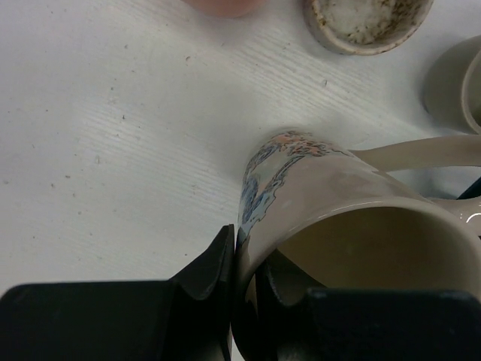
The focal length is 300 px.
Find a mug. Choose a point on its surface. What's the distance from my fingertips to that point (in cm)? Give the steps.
Where the fingertips would meet: at (243, 220), depth ≈ 14.9 cm
Mug: at (452, 92), depth ≈ 18.1 cm
Ahead = object depth - fingertip depth = 18.1 - 14.9 = 3.2 cm
Right of the fingertips ≈ 12.9 cm
Down from the fingertips ≈ -7.5 cm
Total distance = sqrt(ahead^2 + right^2 + down^2) = sqrt(3.2^2 + 12.9^2 + (-7.5)^2) = 15.3 cm
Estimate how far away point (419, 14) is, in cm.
17.1
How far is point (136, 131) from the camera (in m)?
0.225
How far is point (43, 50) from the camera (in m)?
0.205
